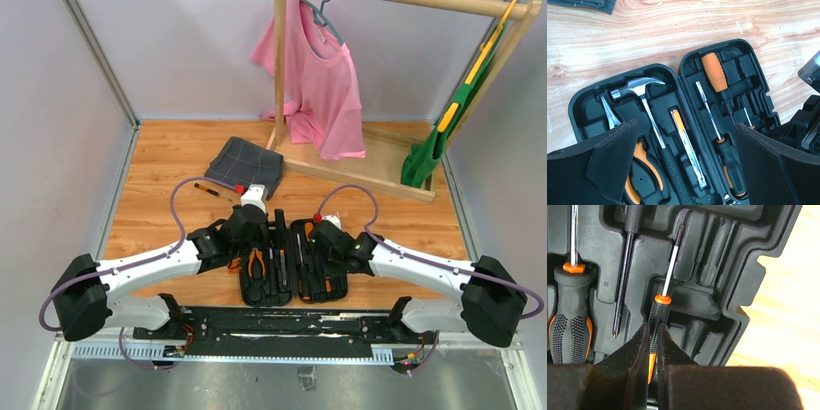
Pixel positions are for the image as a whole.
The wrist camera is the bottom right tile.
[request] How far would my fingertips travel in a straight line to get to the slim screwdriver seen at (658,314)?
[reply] Around 1.2 cm, I'd say.
